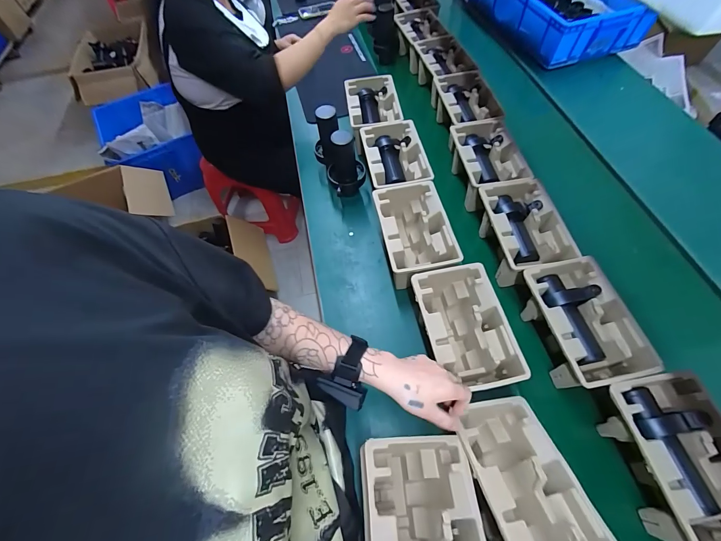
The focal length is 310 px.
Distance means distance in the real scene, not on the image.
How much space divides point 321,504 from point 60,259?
303mm

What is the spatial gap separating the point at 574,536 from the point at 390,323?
412 mm

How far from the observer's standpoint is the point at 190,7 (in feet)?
2.906

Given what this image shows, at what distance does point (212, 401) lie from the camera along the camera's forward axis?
0.652ft

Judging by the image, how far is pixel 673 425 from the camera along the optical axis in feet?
1.574

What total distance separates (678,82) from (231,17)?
2.135m

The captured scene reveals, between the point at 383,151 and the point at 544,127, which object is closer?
the point at 383,151

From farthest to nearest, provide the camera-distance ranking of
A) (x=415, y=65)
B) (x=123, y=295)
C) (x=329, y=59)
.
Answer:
(x=329, y=59) > (x=415, y=65) > (x=123, y=295)

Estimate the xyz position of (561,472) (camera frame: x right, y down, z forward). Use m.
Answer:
(0.283, 0.283, 0.438)

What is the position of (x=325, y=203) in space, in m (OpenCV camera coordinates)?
(-0.097, -0.191, 0.888)

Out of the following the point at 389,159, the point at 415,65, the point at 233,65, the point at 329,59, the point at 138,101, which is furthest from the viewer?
the point at 138,101

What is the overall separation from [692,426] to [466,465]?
36.7 centimetres

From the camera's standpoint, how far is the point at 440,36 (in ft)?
3.479

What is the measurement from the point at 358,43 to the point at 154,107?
61.77 inches

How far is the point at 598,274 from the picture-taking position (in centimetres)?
60.1

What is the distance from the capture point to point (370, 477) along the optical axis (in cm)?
40.9

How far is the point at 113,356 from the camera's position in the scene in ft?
0.535

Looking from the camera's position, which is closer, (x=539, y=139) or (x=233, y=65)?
(x=233, y=65)

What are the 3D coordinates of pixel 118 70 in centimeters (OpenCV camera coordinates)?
(-158.3, -131.1, 205.1)

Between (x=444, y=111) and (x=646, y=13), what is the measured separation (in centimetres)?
77.8

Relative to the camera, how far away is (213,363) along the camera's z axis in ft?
0.692

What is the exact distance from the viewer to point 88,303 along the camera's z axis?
0.563ft

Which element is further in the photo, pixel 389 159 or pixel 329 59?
pixel 329 59
